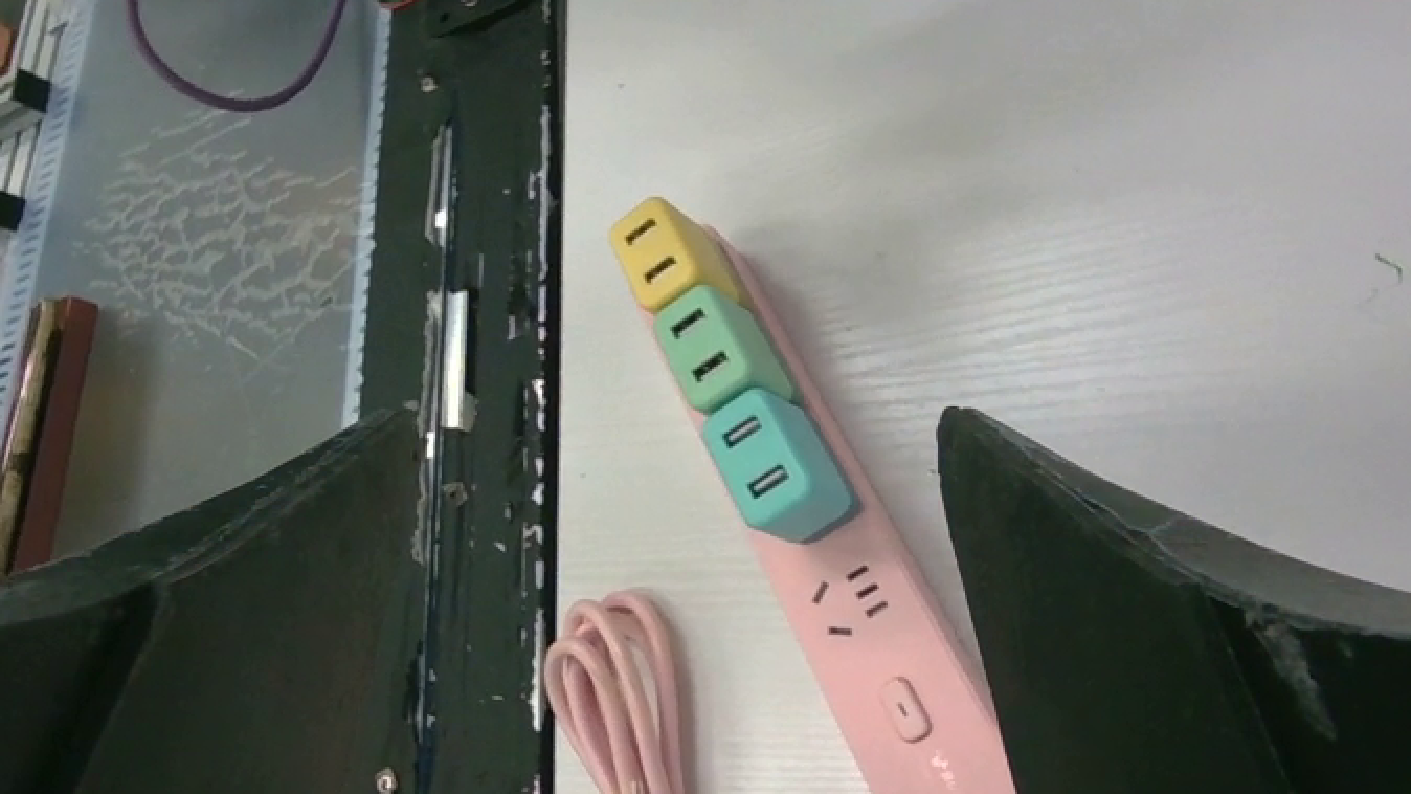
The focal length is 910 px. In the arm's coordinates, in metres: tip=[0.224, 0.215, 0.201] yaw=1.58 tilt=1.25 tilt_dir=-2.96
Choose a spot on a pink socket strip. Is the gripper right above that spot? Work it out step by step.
Pink socket strip: pixel (899, 677)
Spot straight below the gripper: (933, 531)
Error right in the picture ≈ -0.008 m
Error up in the picture ≈ -0.046 m
Picture right, in the arm's axes = (cos(yaw), sin(yaw)) = (cos(1.58), sin(1.58)) = (-0.009, 1.000)
Picture up, in the arm's axes = (-sin(yaw), cos(yaw)) = (-1.000, -0.009)
Move = error right × picture right + error up × picture up = -0.008 × (-0.009, 1.000) + (-0.046) × (-1.000, -0.009) = (0.046, -0.008) m
New position = tip + move = (0.224, 0.215) + (0.046, -0.008) = (0.270, 0.207) m
Distance to move = √(0.046² + (-0.008)²) = 0.047 m
Lined up (within 0.02 m)? 0.047 ≥ 0.02, so no
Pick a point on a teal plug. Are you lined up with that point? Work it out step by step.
Teal plug: pixel (788, 487)
Spot straight below the gripper: (933, 531)
Error right in the picture ≈ -0.025 m
Error up in the picture ≈ 0.008 m
Picture right, in the arm's axes = (cos(yaw), sin(yaw)) = (cos(1.58), sin(1.58)) = (-0.009, 1.000)
Picture up, in the arm's axes = (-sin(yaw), cos(yaw)) = (-1.000, -0.009)
Move = error right × picture right + error up × picture up = -0.025 × (-0.009, 1.000) + 0.008 × (-1.000, -0.009) = (-0.008, -0.025) m
New position = tip + move = (0.224, 0.215) + (-0.008, -0.025) = (0.216, 0.190) m
Distance to move = √((-0.008)² + (-0.025)²) = 0.026 m
Lined up (within 0.02 m)? 0.026 ≥ 0.02, so no
